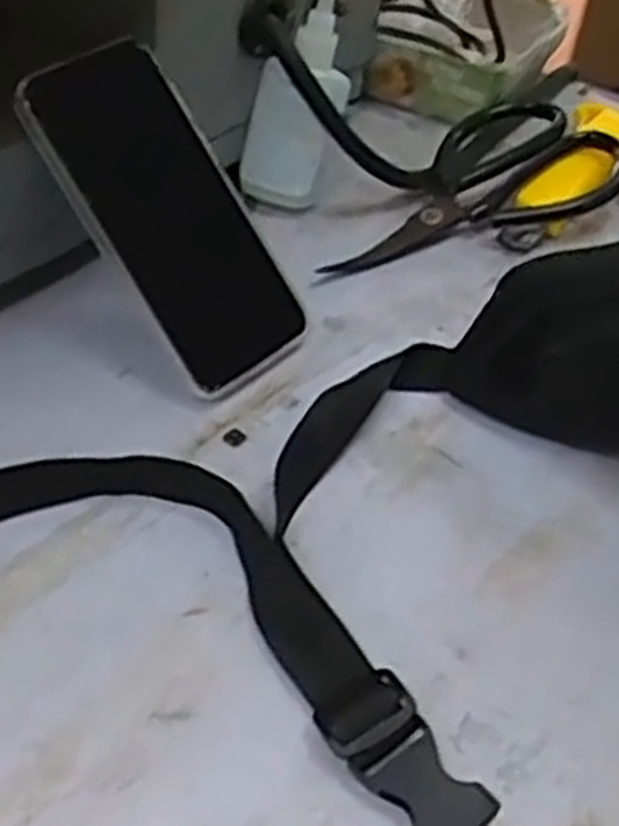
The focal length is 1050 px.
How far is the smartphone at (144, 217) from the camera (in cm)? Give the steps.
Opposite edges: (69, 59), (260, 374)
Physical size across the line of sight: about 16.9 cm
Size in the image = sqrt((260 - 69)^2 + (374 - 59)^2) = 368 px
Depth = focal length * physical size / size in the image = 1050 * 16.9 / 368 = 48.2 cm
